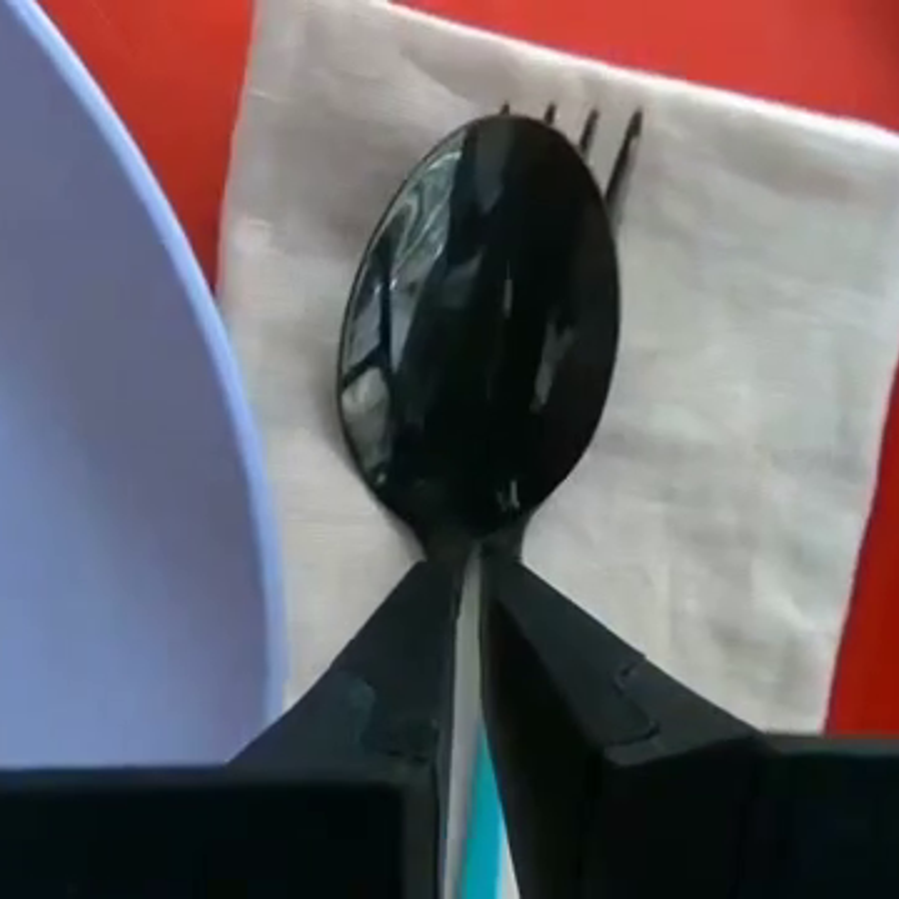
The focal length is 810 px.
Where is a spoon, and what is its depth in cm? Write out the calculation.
Pixel: (485, 310)
Endpoints: (415, 534), (550, 128)
Apparent size = √((550 - 415)² + (534 - 128)²) = 428 px
Physical size ≈ 6.3 cm
Distance = focal length × physical size / apparent size = 810 × 6.3 / 428 = 11.9 cm
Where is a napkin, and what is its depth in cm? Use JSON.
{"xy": [697, 528], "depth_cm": 14.9}
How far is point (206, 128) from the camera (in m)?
0.130
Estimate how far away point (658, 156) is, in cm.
13.6
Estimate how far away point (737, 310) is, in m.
0.143
